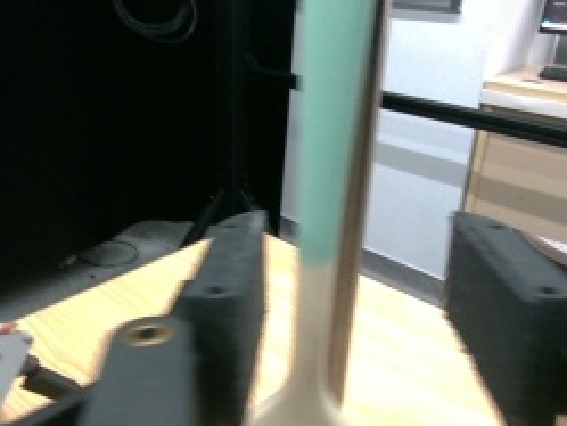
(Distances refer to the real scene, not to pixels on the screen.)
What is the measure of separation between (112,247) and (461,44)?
1295 mm

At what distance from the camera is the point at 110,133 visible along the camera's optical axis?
1550 millimetres

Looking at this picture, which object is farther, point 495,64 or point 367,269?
point 367,269

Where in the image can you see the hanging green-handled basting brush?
(335,174)

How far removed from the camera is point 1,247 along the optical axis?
139.5cm

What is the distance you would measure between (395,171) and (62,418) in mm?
1672

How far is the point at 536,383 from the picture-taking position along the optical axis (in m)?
0.07

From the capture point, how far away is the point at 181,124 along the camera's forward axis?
1748mm

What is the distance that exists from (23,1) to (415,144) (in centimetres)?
115.7

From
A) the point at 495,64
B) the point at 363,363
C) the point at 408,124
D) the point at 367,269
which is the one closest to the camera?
the point at 363,363

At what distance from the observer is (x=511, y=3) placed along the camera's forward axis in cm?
139.5

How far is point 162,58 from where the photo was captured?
1.61 metres

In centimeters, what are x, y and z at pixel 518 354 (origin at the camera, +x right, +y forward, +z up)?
(3.6, 7.2, -2.1)

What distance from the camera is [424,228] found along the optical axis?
166.5 cm

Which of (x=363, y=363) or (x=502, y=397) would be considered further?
(x=363, y=363)

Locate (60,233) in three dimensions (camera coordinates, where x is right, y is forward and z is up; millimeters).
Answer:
(-663, 1522, -62)

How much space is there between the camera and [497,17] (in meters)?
1.34

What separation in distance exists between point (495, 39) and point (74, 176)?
4.227ft
